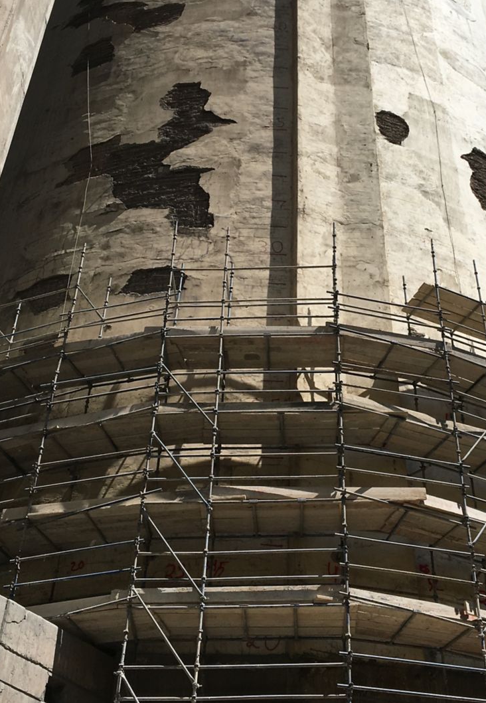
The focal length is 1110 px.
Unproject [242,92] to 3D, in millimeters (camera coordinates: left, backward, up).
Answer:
(20, -18554, 4381)

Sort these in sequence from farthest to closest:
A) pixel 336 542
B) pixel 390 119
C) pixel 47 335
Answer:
1. pixel 390 119
2. pixel 47 335
3. pixel 336 542

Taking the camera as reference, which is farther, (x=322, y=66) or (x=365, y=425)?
(x=322, y=66)

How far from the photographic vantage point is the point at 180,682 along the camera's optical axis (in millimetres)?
11861

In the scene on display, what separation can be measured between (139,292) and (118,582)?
15.3ft

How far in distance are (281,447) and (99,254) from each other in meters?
4.83

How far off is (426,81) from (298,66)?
2.42 meters

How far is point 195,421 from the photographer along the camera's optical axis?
13.1 meters

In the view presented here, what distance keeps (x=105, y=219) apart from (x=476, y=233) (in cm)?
587

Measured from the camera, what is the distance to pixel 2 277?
1743 centimetres

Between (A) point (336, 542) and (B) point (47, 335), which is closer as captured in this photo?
(A) point (336, 542)

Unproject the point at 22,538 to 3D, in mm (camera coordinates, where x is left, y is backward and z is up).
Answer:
(2361, -12106, -2000)

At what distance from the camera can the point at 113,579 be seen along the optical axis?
1269 centimetres

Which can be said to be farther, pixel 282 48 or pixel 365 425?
pixel 282 48

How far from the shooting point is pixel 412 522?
40.5 feet

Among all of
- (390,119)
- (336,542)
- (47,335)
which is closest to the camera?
(336,542)

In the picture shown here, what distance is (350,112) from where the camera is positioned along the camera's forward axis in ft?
60.5

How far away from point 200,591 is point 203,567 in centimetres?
35

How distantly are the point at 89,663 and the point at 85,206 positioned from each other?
797 centimetres

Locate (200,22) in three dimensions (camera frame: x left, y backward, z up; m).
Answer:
(0.78, -19.76, 5.93)

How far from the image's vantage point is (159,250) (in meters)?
16.3

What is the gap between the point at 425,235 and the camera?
55.2 ft

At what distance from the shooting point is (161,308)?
1541 centimetres
